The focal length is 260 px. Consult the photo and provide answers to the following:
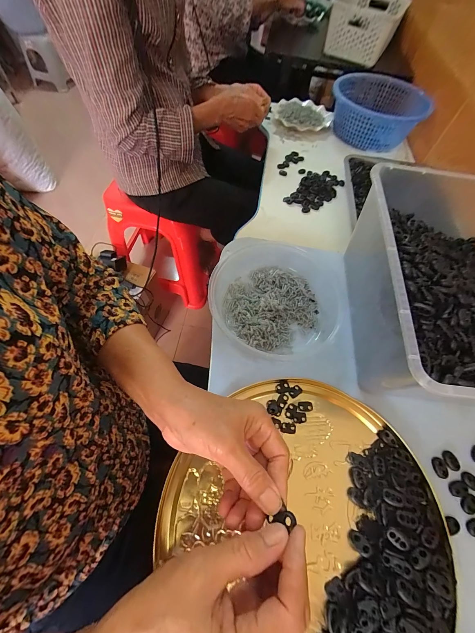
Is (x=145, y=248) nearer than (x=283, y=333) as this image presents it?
No

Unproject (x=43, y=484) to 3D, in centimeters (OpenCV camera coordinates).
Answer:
(-16.3, 14.2, 21.6)

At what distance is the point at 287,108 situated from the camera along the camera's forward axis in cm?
78.1

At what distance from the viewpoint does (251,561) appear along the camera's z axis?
0.17 m

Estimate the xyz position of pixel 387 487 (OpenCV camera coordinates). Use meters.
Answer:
(0.166, 0.189, 0.283)

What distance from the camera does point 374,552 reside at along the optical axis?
25.7 cm

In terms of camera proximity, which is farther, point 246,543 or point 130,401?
point 130,401

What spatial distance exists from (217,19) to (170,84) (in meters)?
0.57

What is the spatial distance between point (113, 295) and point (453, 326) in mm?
368

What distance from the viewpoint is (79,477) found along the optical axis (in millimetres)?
262

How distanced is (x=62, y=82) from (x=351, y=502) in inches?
114.09

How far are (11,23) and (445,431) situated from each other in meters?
3.06

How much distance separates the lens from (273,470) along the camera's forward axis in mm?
221

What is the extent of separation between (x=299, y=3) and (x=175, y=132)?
88.1 centimetres

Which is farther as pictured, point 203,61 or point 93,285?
point 203,61

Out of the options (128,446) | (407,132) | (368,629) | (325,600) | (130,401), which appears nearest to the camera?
(368,629)

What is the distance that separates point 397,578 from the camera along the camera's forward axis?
24.1 cm

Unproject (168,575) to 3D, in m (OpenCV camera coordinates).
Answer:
(-0.047, 0.176, 0.174)

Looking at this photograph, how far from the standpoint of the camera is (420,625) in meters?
0.23

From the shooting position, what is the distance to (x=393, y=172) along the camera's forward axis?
0.34 meters

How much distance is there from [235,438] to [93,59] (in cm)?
69.7

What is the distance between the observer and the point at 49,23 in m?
0.48

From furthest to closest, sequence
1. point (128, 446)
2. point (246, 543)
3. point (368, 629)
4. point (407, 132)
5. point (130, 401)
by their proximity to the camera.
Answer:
point (407, 132)
point (130, 401)
point (128, 446)
point (368, 629)
point (246, 543)
